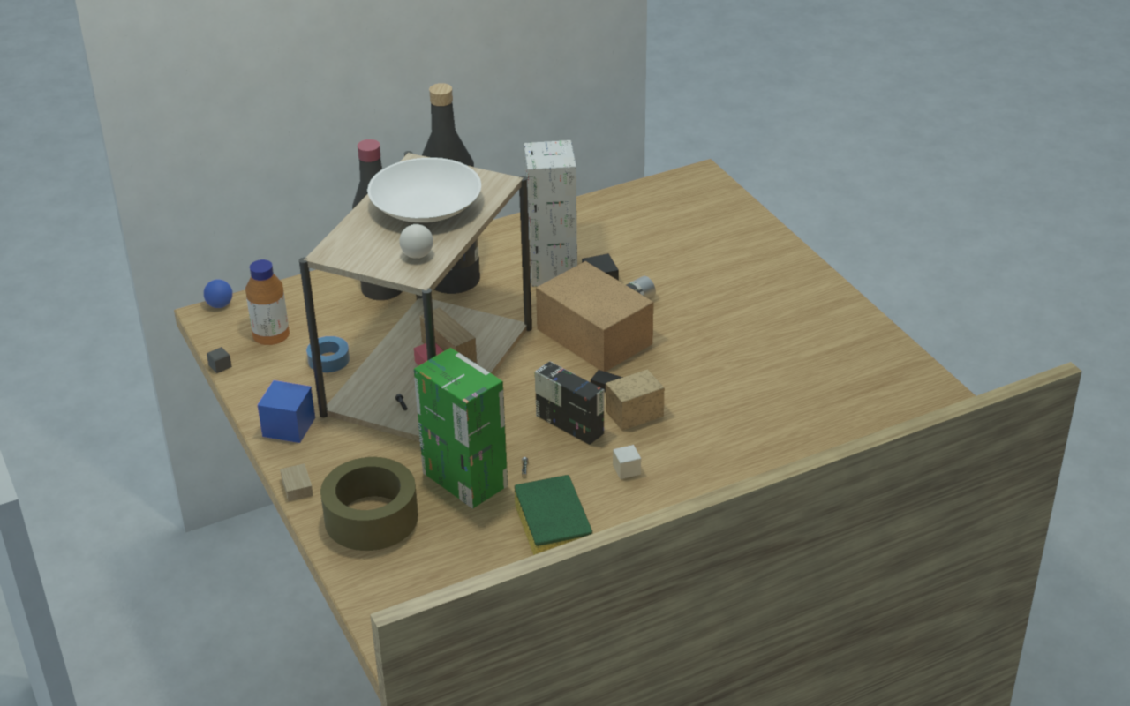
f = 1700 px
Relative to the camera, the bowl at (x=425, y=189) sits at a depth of 2.1 metres.
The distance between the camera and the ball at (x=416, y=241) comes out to 2.0 metres.
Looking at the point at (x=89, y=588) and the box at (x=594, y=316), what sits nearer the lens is the box at (x=594, y=316).
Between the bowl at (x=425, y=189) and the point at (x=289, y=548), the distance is 0.9 metres.
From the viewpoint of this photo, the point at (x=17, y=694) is 2.6 metres away.
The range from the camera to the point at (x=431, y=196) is 2.1 metres.
